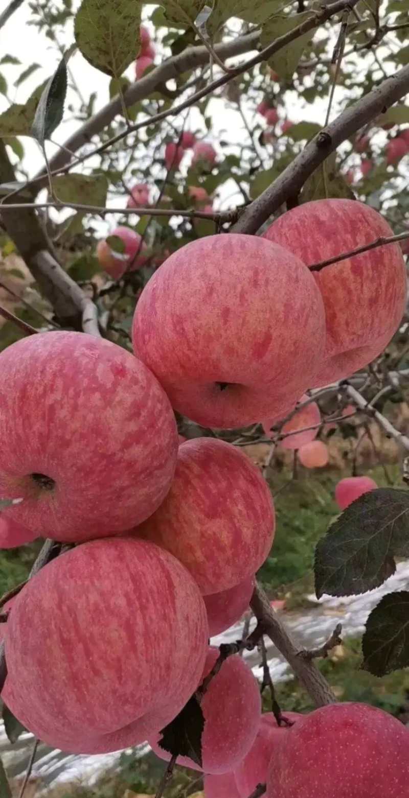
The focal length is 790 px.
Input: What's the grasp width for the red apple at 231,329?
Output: Best guess: 8 centimetres.
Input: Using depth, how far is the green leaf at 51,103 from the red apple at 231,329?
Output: My estimate is 17 centimetres.
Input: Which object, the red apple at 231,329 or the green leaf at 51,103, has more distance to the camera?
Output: It's the green leaf.
